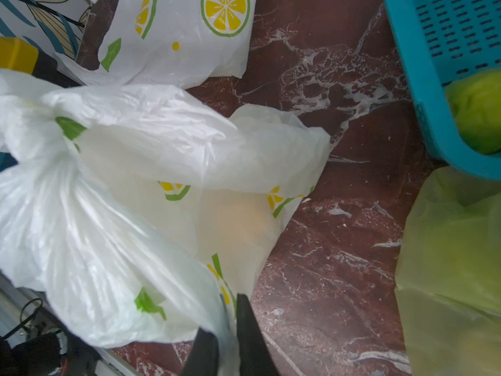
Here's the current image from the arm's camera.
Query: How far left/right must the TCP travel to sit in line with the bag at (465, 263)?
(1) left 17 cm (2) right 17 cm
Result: 2
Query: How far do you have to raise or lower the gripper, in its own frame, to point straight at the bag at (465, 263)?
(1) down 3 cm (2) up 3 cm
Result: 1
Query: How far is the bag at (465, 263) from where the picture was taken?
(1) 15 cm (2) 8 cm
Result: 1
